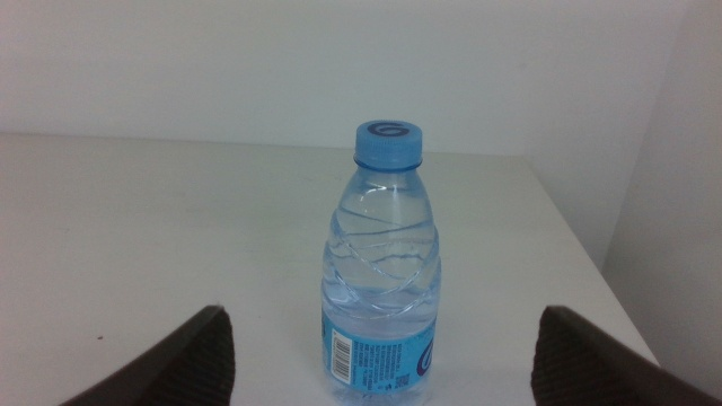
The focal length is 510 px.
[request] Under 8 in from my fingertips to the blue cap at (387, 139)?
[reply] yes
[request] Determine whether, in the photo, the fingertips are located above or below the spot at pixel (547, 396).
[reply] above
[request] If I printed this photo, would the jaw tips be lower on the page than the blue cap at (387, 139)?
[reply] yes
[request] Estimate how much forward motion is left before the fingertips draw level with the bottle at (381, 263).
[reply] ~4.5 in
